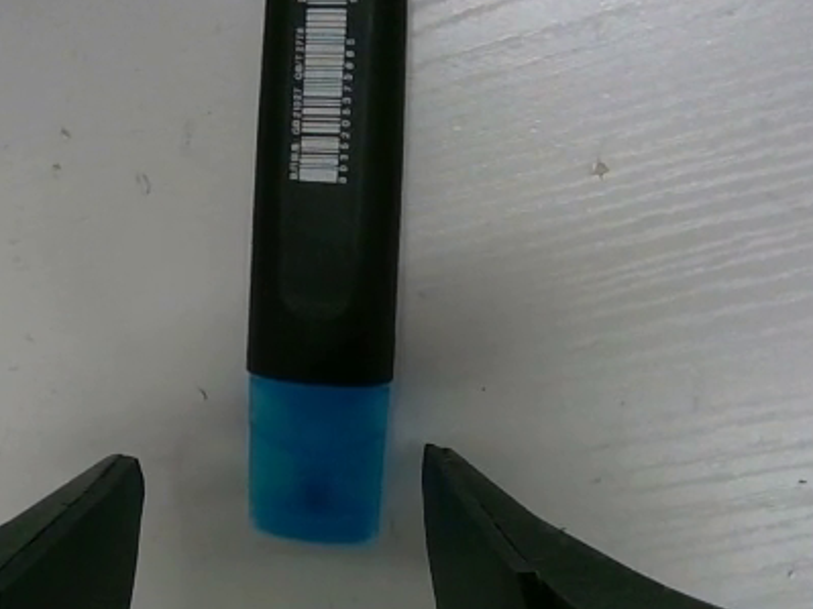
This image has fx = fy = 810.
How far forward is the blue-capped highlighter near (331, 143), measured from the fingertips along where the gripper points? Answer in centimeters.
approx. 3.5 centimeters
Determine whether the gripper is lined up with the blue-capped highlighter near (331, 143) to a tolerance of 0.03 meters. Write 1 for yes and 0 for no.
0
